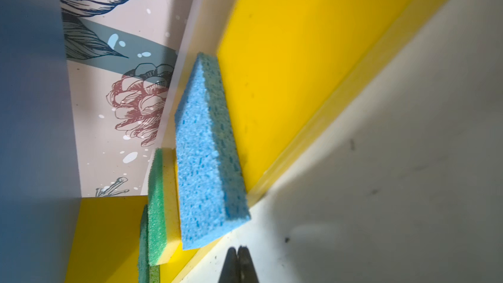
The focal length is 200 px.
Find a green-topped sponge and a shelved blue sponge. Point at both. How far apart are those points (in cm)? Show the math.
Green-topped sponge: at (157, 208), depth: about 22.1 cm
Shelved blue sponge: at (207, 158), depth: about 12.0 cm
Difference across the image: about 9.1 cm
Depth difference = 22.1 - 12.0 = 10.1 cm
Straight-line distance = sqrt(difference across the image^2 + depth difference^2) = sqrt(9.1^2 + 10.1^2) = 13.6 cm
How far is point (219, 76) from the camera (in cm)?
14.4
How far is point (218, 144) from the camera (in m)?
0.116
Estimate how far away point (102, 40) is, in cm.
35.3
